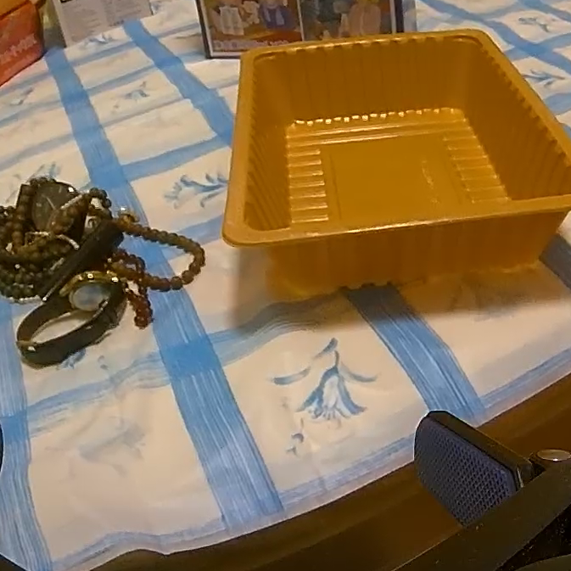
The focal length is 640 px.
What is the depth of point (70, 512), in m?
0.285
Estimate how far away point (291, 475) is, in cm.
29.0
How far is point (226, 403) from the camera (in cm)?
32.6
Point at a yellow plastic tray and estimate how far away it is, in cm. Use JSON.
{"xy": [405, 157], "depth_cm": 46.6}
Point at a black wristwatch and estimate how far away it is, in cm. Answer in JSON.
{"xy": [94, 294], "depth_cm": 40.4}
